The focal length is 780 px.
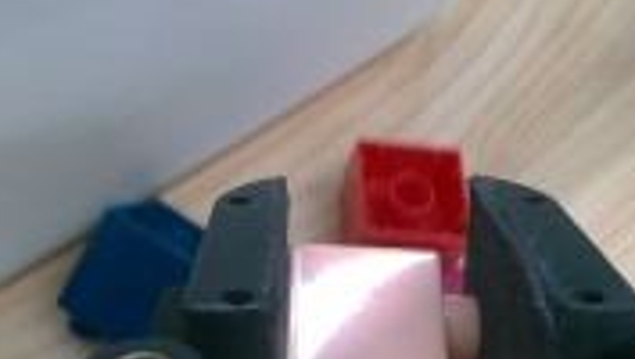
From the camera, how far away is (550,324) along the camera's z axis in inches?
2.97

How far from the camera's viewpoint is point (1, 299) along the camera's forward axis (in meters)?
0.200

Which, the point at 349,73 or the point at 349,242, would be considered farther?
the point at 349,73

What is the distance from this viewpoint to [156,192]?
0.713 ft

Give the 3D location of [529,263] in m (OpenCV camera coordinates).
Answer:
(0.022, 0.009, 0.083)

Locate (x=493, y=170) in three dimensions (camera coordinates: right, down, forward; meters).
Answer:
(0.058, -0.003, 0.258)

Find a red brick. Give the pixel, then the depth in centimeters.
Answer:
[407, 188], 22.3 centimeters

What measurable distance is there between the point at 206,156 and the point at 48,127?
6.8cm

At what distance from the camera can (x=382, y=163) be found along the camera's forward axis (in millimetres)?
226

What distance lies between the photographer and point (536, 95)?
11.08 inches

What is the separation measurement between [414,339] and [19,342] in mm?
135

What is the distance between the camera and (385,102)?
0.867 ft

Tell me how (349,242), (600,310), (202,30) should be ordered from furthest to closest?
(349,242) > (202,30) > (600,310)

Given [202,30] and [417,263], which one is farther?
[202,30]

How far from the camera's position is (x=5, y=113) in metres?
0.141

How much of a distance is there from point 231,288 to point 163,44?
93 millimetres

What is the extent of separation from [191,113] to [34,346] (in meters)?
0.072

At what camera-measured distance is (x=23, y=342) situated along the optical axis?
195mm

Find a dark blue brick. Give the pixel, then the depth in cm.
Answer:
(130, 267), 18.5 cm
